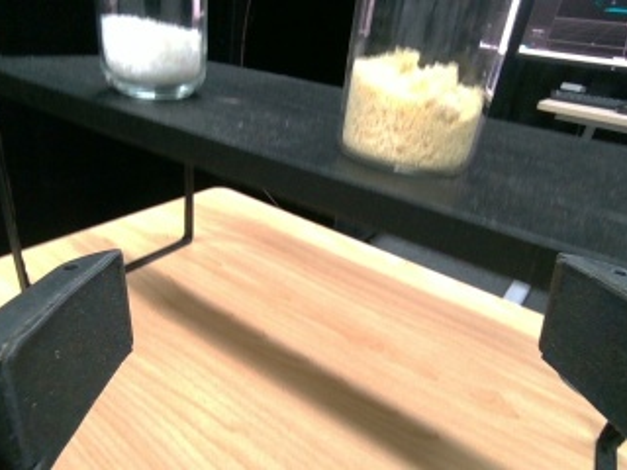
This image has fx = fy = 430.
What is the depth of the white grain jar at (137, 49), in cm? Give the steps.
Real span ≈ 5.7 cm
Edges: (100, 49), (206, 49)
Span in the image = 206 - 100 = 106 px
Depth = focal length · real span / span in the image = 430 · 5.7 / 106 = 23.1 cm
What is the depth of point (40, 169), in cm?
110.3
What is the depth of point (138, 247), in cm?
50.8
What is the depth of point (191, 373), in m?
0.345
